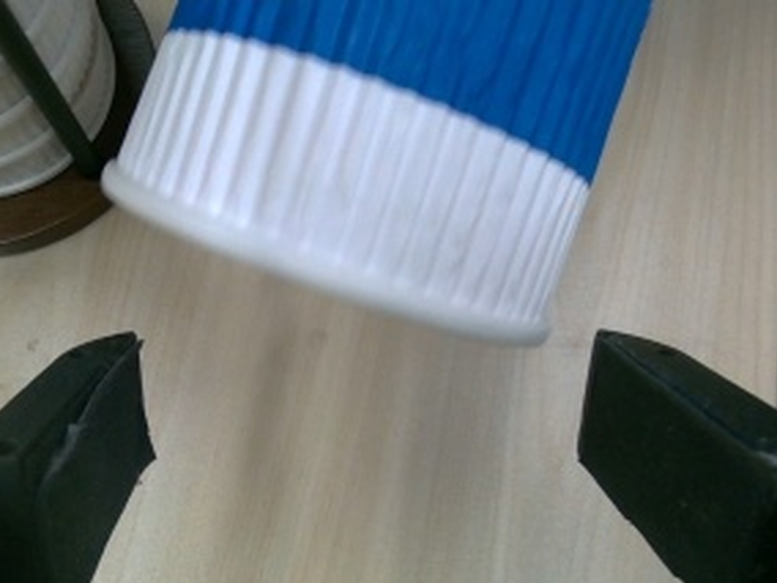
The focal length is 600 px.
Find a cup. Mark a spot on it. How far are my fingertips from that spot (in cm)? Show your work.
Where the fingertips would meet: at (357, 367), depth ~ 11.4 cm
Cup: at (384, 151), depth ~ 6.6 cm
Forward = object depth - fingertip depth = 6.6 - 11.4 = -4.8 cm
Right of the fingertips ~ -0.1 cm
Down from the fingertips ~ -2.7 cm
Total distance = sqrt(forward**2 + right**2 + down**2) = sqrt((-4.8)**2 + (-0.1)**2 + (-2.7)**2) = 5.5 cm
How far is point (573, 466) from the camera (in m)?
0.180
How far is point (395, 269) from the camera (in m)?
0.068
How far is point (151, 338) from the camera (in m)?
0.178
